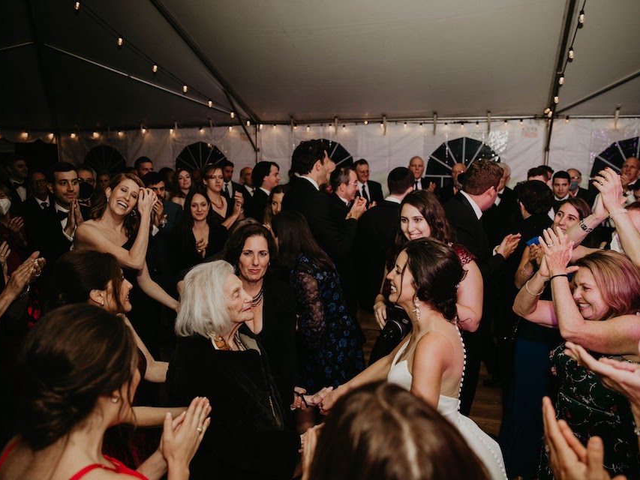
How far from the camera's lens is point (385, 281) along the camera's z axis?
2480mm

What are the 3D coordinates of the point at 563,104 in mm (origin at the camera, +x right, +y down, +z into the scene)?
(3441, -1916, 6135)

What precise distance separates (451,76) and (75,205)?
15.4 ft

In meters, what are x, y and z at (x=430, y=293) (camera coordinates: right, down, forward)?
(0.42, 0.21, 1.67)

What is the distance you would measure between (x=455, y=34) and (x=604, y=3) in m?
1.39

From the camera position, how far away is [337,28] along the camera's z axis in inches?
192

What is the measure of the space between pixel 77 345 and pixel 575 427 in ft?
5.79

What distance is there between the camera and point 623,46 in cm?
469

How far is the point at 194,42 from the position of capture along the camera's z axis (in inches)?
214

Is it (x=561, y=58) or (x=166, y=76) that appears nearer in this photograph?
(x=561, y=58)

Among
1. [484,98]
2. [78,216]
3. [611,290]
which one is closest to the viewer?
[611,290]

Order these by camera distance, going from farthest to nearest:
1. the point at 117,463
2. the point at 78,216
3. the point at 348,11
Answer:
the point at 348,11 > the point at 78,216 > the point at 117,463

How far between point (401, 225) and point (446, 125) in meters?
5.09

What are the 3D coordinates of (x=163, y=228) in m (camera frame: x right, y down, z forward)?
(-1.39, -0.10, 3.88)

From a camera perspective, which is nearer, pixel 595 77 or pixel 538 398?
pixel 538 398

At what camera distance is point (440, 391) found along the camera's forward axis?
159 cm

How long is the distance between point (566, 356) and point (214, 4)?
4.70m

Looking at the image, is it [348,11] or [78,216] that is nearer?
[78,216]

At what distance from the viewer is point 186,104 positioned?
7.31m

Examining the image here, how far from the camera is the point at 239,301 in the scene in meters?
1.78

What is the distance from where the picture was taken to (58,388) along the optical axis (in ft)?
3.35

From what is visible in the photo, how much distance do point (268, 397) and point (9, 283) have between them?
130 centimetres

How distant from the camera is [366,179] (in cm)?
657
